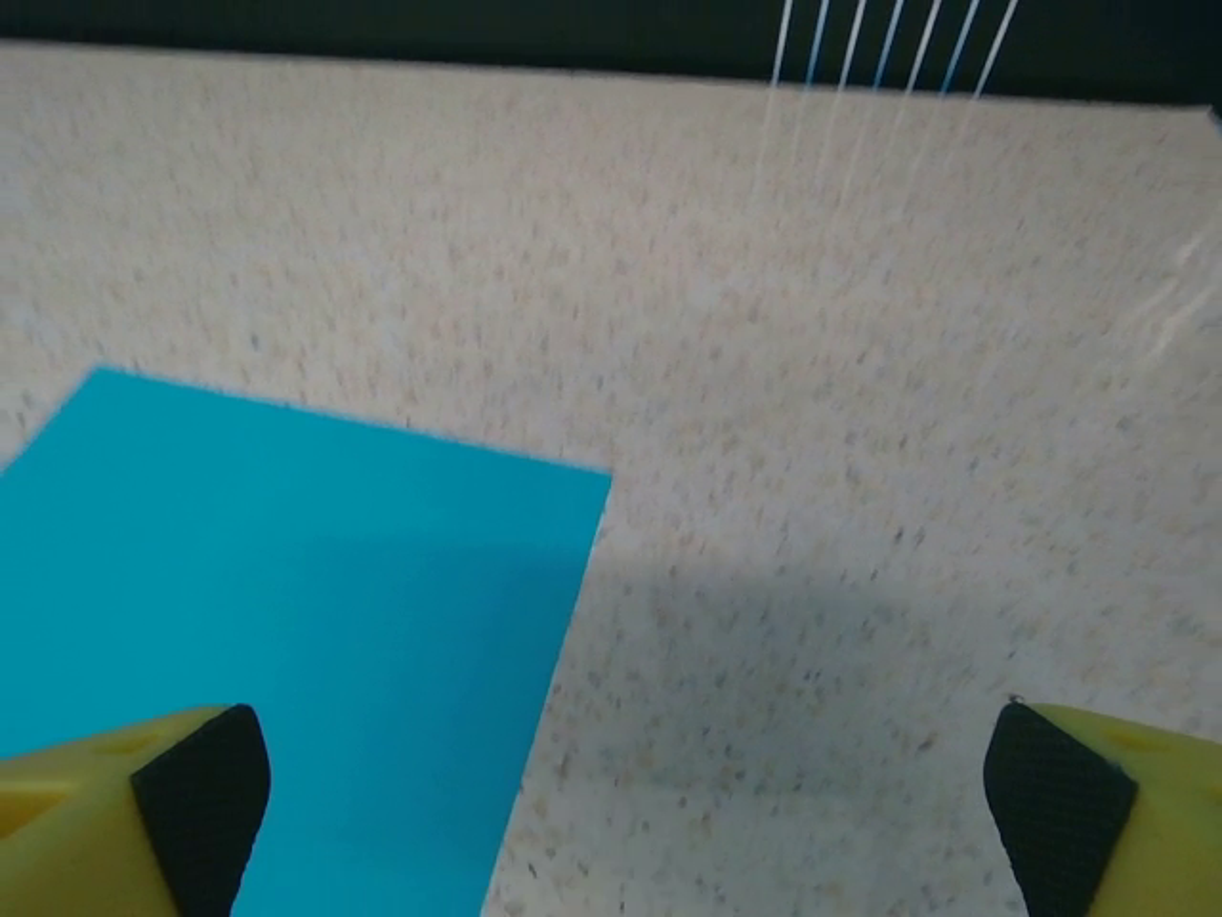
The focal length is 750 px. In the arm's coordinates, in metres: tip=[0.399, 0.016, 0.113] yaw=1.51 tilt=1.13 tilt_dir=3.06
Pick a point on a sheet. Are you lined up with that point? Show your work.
Sheet: pixel (289, 631)
Where the gripper would land, going straight down: (613, 887)
Error right in the picture ≈ -0.092 m
Error up in the picture ≈ 0.065 m
Picture right, in the arm's axes = (cos(yaw), sin(yaw)) = (cos(1.51), sin(1.51)) = (0.061, 0.998)
Picture up, in the arm's axes = (-sin(yaw), cos(yaw)) = (-0.998, 0.061)
Move = error right · picture right + error up · picture up = -0.092 · (0.061, 0.998) + 0.065 · (-0.998, 0.061) = (-0.070, -0.088) m
Goal = tip + move = (0.399, 0.016) + (-0.070, -0.088) = (0.329, -0.072) m
Distance to move = √((-0.070)² + (-0.088)²) = 0.112 m
Lined up (within 0.02 m)? 0.112 ≥ 0.02, so no
